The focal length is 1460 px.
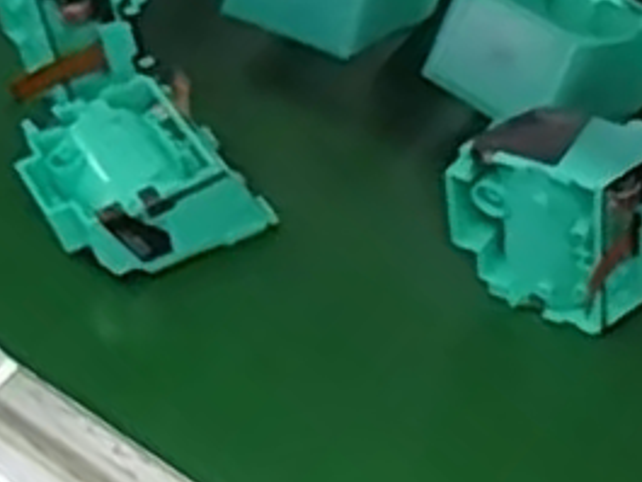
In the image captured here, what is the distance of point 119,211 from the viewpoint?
0.56 metres

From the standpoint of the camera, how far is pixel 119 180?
0.59 metres

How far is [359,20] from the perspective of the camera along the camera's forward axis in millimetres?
649

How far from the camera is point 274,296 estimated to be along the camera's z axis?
23.17 inches

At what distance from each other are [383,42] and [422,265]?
140mm

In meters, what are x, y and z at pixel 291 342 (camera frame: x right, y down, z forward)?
(-0.011, 0.040, 0.574)

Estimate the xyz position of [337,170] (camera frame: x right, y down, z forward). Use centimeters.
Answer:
(0.8, -3.0, 63.7)

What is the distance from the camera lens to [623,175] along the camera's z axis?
1.596ft

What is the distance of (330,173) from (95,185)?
0.334ft

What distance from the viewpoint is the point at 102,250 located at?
1.885 ft

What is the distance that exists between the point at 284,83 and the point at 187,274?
15.4 centimetres

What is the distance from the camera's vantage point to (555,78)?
22.80 inches

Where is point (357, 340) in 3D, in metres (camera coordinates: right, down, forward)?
(0.014, 0.038, 0.561)

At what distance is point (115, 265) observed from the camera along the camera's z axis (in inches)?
22.85

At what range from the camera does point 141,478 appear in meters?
0.52
